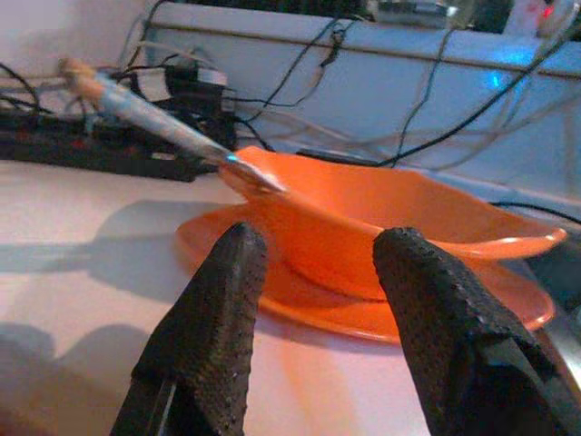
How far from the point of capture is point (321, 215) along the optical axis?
0.143m

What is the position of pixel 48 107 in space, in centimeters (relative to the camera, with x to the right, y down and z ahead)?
(-37.5, -17.2, 55.3)

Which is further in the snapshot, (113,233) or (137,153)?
(137,153)

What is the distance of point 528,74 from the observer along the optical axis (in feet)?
1.507

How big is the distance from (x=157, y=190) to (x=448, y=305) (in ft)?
1.157

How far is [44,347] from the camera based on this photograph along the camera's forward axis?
0.149 m

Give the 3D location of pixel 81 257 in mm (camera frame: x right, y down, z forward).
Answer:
(-130, 23, 222)

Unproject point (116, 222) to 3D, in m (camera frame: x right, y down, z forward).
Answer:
(-0.137, 0.002, 0.280)

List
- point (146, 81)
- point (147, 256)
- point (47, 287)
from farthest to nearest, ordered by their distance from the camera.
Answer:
point (146, 81)
point (147, 256)
point (47, 287)

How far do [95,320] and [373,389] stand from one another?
13.0 centimetres

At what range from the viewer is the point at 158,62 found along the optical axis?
665 mm

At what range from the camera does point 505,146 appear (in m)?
0.530

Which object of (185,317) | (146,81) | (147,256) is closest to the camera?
(185,317)

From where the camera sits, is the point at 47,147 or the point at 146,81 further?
the point at 146,81

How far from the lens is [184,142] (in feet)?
0.448

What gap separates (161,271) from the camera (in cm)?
22.1

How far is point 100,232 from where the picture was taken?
0.260m

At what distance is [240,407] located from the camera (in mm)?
68

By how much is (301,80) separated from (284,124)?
0.257ft

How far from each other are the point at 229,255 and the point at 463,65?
551 millimetres

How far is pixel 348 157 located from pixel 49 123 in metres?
0.399

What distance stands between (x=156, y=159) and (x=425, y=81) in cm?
39.5

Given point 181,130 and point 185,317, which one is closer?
point 185,317
